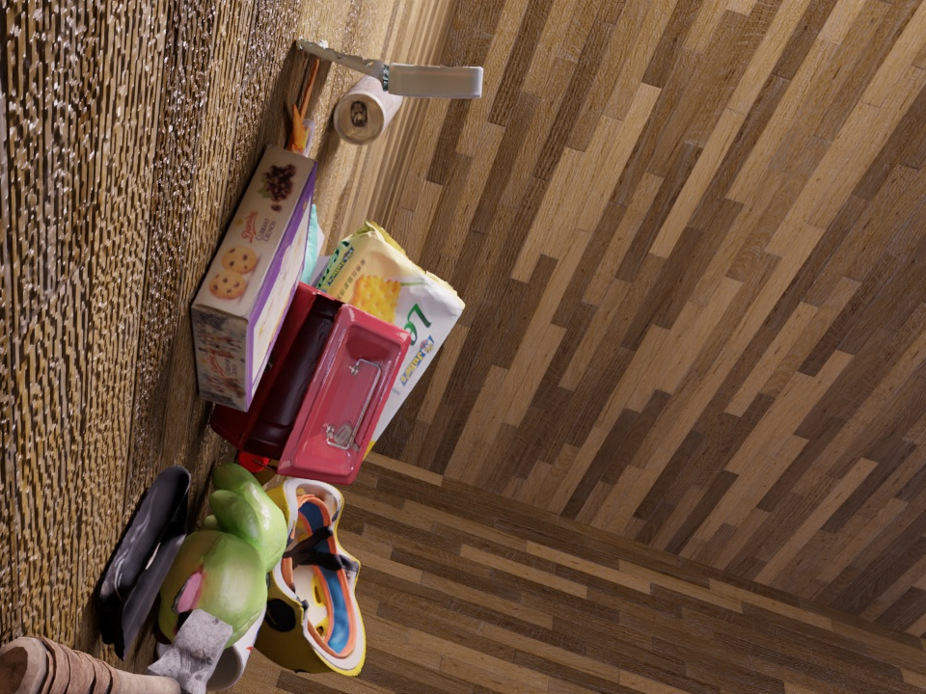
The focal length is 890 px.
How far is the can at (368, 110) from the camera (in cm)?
93.7
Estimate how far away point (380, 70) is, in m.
0.670
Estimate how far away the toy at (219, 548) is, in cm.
83.1
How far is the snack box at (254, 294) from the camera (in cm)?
65.0
